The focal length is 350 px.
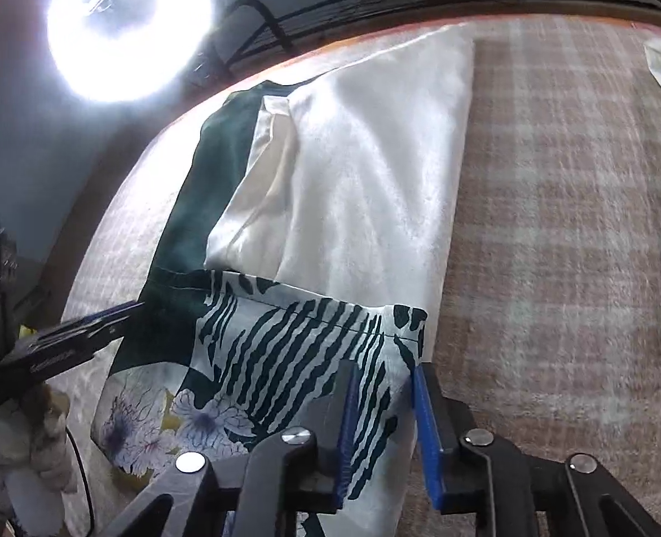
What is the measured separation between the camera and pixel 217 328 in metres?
0.203

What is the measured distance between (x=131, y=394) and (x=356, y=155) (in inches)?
9.46

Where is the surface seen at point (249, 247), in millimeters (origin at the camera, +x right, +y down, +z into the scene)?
(-49, -13, 207)

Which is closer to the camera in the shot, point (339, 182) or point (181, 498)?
point (181, 498)

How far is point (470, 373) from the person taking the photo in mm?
136

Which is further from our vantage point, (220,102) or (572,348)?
(220,102)

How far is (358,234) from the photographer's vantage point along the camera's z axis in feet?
0.639

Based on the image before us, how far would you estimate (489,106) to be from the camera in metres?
0.202

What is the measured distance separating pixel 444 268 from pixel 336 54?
320 millimetres

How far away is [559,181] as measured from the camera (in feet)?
0.507

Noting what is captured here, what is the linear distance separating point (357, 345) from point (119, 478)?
22.3cm

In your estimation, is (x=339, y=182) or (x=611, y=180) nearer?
(x=611, y=180)

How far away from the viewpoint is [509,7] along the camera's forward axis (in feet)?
1.617

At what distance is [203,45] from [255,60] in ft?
1.406

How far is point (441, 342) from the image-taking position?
14.8 cm

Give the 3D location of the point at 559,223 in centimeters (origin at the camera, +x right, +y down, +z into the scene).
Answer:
(11.2, -2.4, 14.5)

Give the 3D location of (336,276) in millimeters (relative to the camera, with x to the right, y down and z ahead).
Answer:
(3, 4, 189)

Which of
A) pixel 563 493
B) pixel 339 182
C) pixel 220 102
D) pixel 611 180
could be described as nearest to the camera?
pixel 563 493

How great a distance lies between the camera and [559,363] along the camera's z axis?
118mm

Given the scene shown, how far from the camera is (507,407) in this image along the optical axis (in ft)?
0.399

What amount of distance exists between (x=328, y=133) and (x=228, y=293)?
141 mm

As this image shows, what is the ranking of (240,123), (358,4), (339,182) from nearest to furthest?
1. (339,182)
2. (240,123)
3. (358,4)

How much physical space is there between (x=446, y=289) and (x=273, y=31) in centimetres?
104.9
